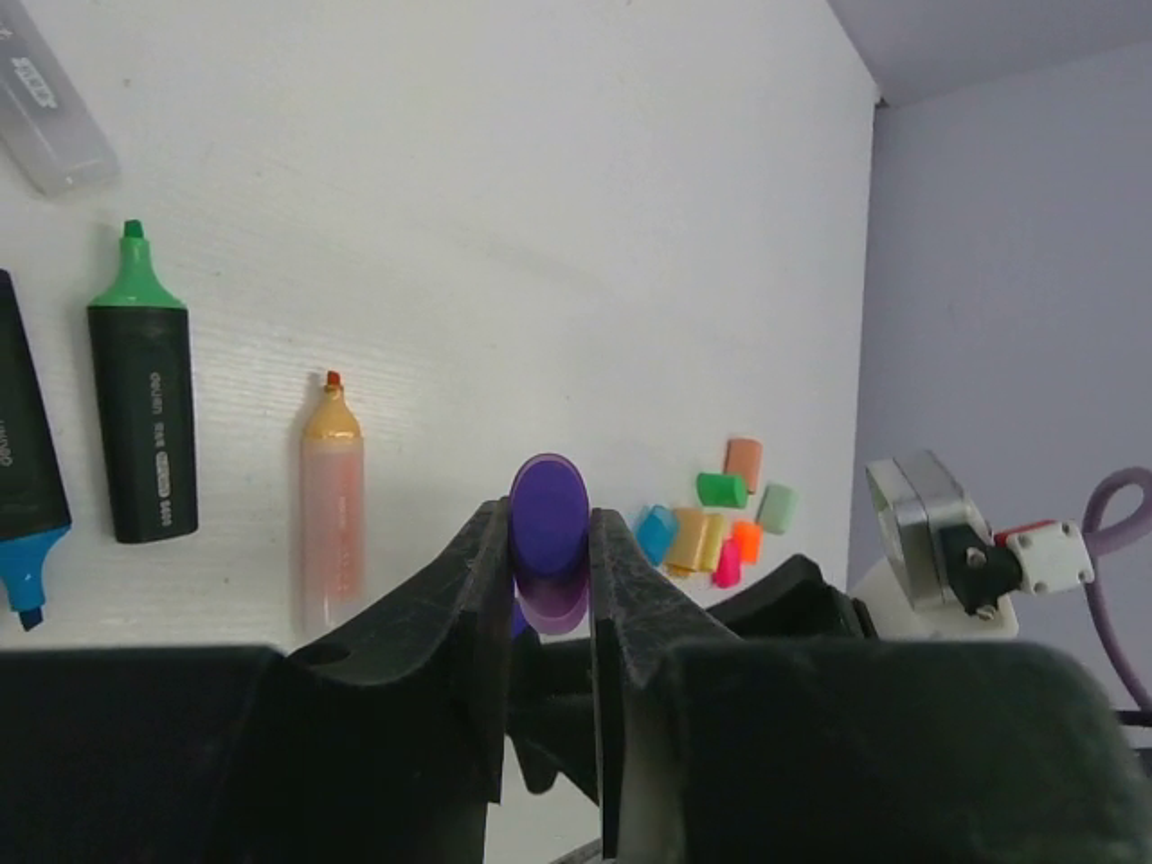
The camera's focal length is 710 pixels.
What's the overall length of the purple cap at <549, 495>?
Estimated 2.3 centimetres.

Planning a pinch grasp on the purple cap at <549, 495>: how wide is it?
About 1.4 centimetres.

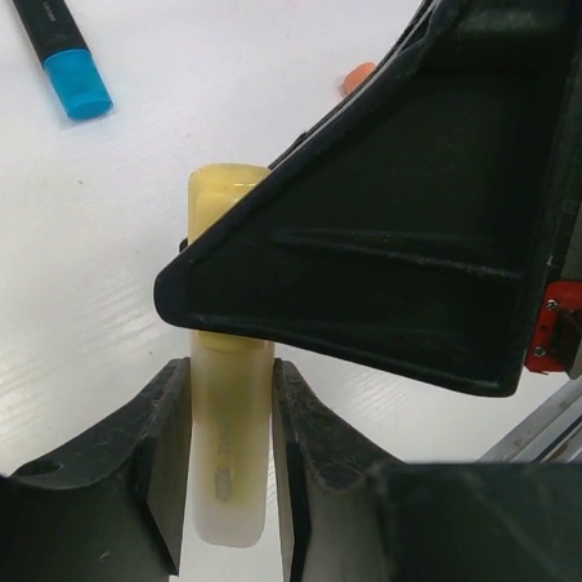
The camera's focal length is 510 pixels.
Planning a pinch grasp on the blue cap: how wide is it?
About 2.4 centimetres.

